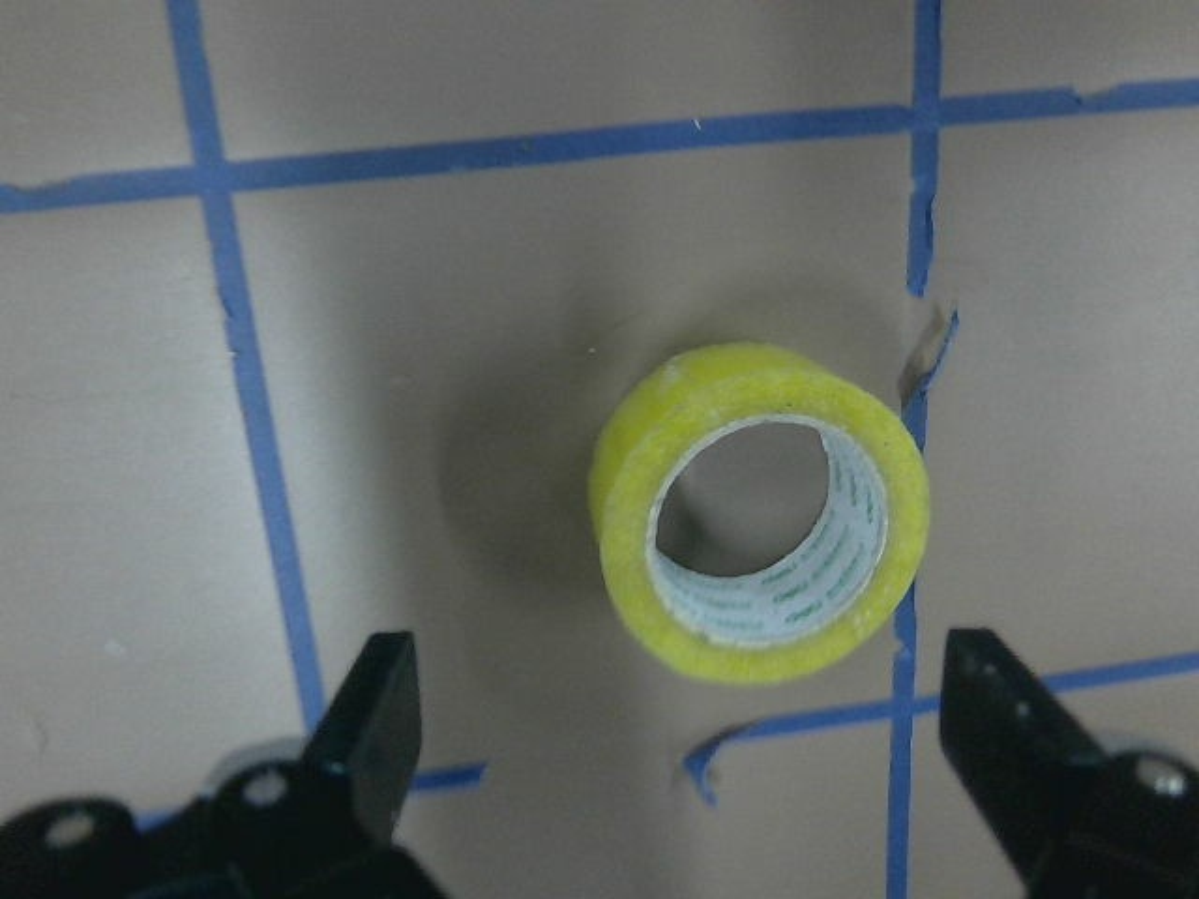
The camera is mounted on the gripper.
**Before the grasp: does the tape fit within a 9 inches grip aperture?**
yes

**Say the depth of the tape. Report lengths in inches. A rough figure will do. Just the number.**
12

